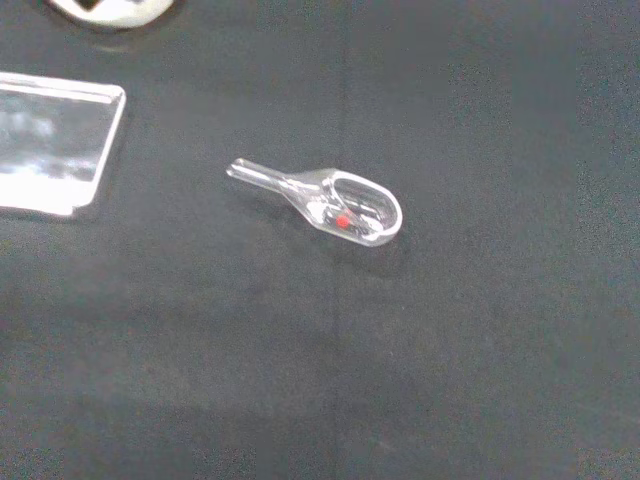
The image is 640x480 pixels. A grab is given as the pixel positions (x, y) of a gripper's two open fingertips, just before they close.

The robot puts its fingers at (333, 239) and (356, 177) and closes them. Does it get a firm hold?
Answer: Yes

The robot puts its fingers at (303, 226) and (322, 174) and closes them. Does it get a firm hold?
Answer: Yes

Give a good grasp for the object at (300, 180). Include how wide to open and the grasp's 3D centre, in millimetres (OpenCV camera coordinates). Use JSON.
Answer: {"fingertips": [[323, 251], [360, 167]], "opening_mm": 72, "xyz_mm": [12, -21, 366]}

